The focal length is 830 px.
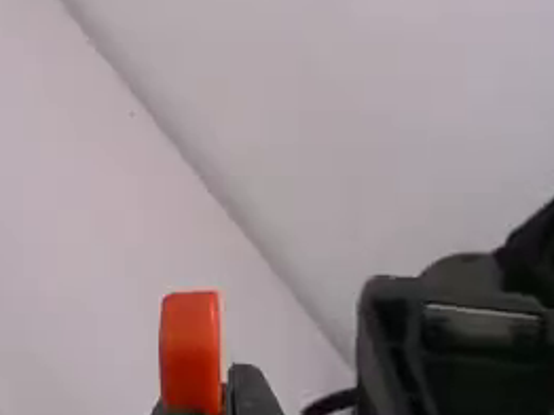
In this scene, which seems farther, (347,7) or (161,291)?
(347,7)

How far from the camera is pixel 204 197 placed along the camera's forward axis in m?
1.00

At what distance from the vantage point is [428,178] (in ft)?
3.18

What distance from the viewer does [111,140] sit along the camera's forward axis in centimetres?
89.6

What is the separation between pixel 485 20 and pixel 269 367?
1.439 feet

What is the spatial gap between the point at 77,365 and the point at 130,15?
48.6 cm

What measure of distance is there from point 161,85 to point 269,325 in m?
0.31

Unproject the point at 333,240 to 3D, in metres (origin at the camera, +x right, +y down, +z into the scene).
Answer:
(0.066, 0.037, 1.019)

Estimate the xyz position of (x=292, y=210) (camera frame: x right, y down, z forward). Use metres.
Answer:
(0.018, 0.002, 1.018)

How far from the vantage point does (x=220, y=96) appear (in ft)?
3.25

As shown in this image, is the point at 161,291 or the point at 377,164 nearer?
the point at 161,291

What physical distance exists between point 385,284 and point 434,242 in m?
0.78

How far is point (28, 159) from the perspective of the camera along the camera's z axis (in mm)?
748

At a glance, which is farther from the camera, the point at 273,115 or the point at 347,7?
the point at 273,115

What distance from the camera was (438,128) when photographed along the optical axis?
0.95m

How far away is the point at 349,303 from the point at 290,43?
12.86 inches

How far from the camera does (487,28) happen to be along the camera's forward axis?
35.43 inches

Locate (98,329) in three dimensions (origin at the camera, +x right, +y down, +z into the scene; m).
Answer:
(-0.151, 0.101, 0.700)

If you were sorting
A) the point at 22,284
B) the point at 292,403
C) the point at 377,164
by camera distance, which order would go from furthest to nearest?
the point at 377,164, the point at 292,403, the point at 22,284

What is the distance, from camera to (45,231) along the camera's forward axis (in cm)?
71.2

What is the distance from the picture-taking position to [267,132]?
0.99 metres

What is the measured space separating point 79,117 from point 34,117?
7.7 cm

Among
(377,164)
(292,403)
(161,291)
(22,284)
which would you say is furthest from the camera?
(377,164)
